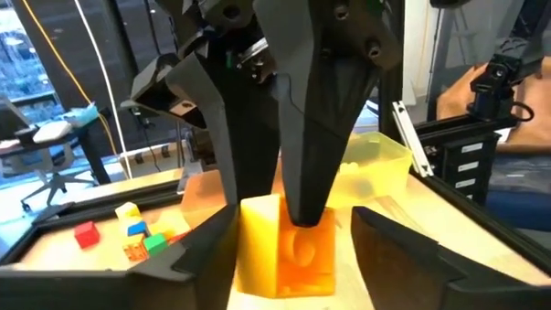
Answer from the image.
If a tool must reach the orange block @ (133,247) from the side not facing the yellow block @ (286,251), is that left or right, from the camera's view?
left
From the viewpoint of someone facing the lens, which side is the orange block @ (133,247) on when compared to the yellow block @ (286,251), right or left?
right
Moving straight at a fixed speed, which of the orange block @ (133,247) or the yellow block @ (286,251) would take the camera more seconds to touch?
the orange block
